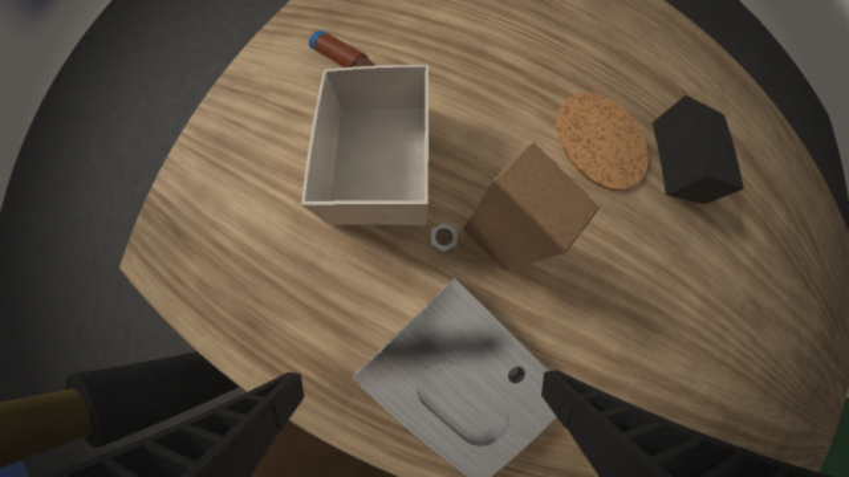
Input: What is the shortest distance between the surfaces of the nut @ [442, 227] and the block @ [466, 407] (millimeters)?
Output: 17
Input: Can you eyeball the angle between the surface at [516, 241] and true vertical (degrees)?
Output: 0
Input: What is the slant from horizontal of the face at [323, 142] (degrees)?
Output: 90
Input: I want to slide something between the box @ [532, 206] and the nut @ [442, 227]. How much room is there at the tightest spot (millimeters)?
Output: 5
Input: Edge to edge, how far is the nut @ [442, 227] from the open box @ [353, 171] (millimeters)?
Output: 5
